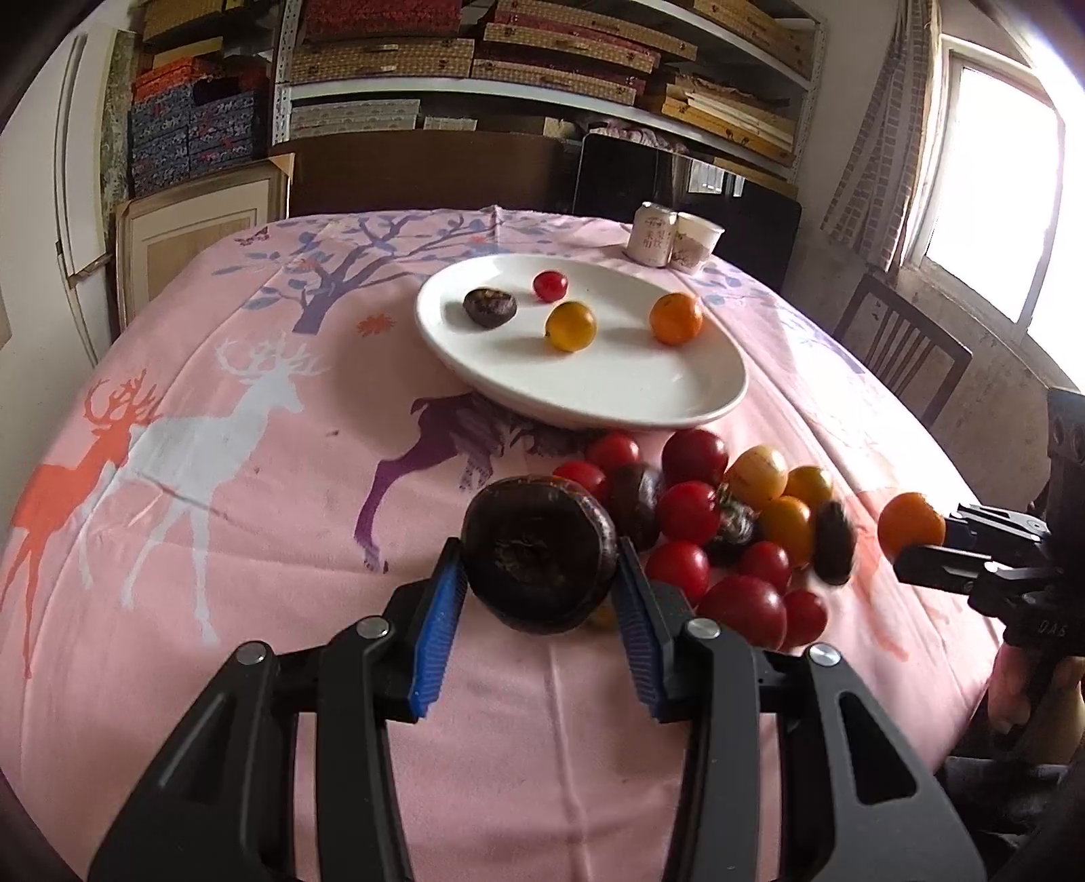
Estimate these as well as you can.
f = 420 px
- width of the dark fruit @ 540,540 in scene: 40 mm.
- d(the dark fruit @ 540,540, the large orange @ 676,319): 281 mm.
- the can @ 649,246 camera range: 537 mm.
